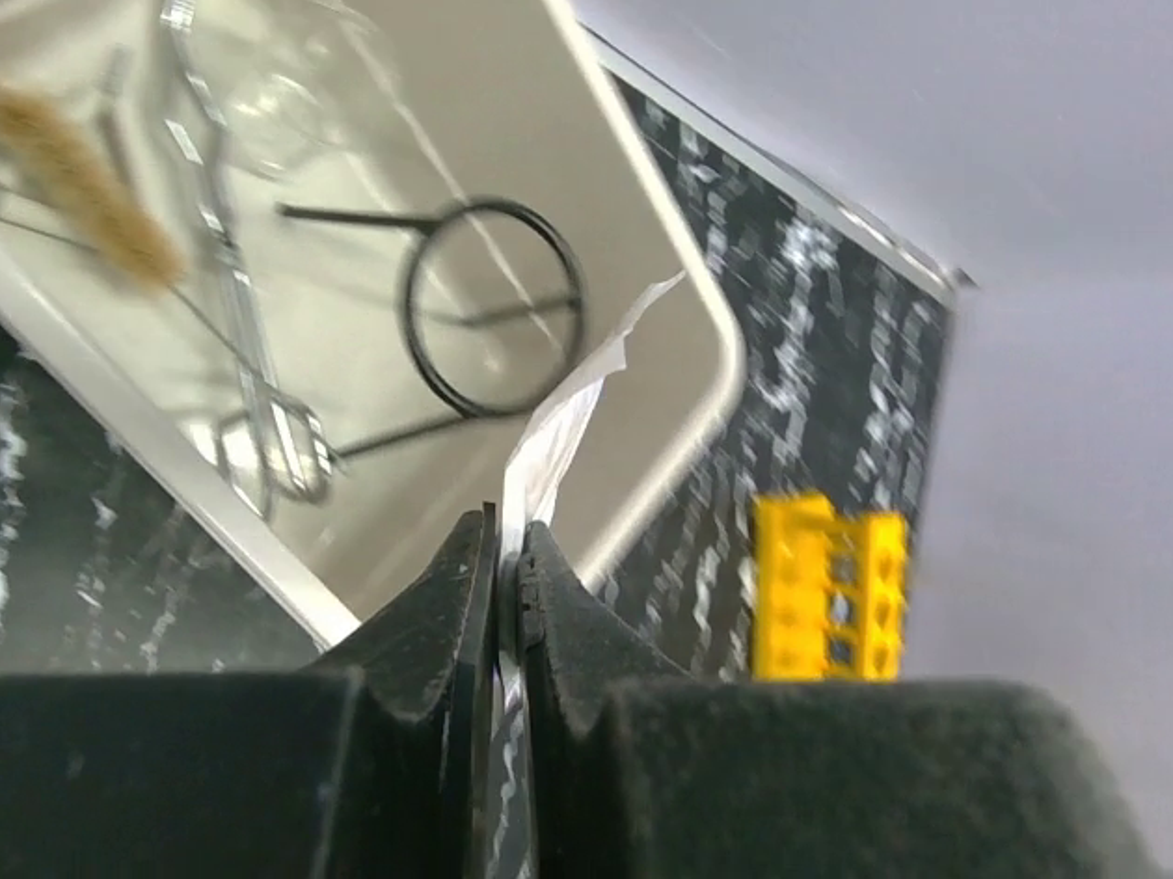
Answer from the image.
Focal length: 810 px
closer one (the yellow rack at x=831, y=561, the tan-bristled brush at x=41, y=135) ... the tan-bristled brush
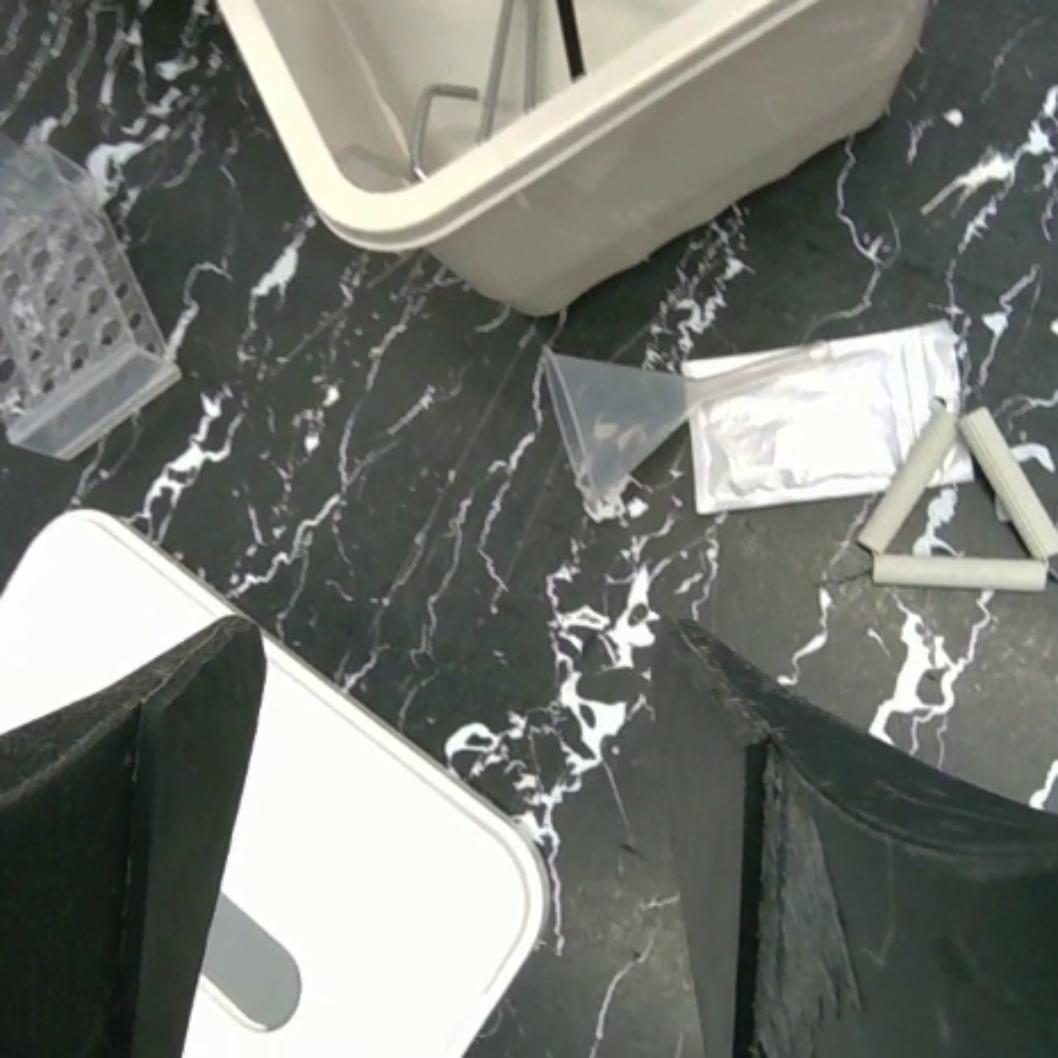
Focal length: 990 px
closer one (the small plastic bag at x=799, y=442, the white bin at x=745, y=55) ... the white bin
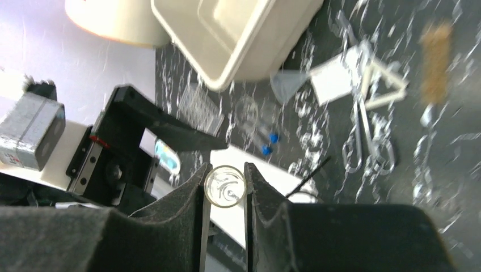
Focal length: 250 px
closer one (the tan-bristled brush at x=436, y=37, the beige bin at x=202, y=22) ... the tan-bristled brush
